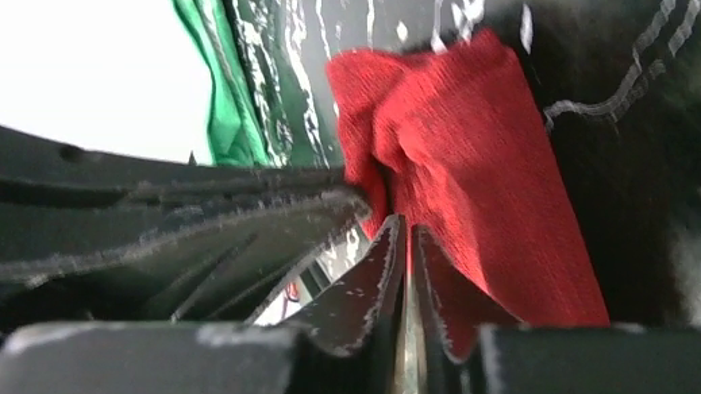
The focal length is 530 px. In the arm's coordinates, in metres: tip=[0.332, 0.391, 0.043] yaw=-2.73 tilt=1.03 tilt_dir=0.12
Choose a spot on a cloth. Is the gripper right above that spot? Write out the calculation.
Cloth: at (451, 122)
Spot straight below the gripper: (491, 192)
Error right in the picture ≈ 0.014 m (measured parallel to the ground, though from here the point appears left of the landing spot)
Error up in the picture ≈ 0.041 m
Picture right, in the arm's axes = (cos(yaw), sin(yaw)) = (cos(-2.73), sin(-2.73)) = (-0.916, -0.400)
Picture up, in the arm's axes = (-sin(yaw), cos(yaw)) = (0.400, -0.916)
Move = error right × picture right + error up × picture up = 0.014 × (-0.916, -0.400) + 0.041 × (0.400, -0.916) = (0.004, -0.043) m
Goal = tip + move = (0.332, 0.391) + (0.004, -0.043) = (0.336, 0.348) m
Distance to move = √(0.004² + (-0.043)²) = 0.043 m
Lined up (within 0.02 m)? 0.043 ≥ 0.02, so no
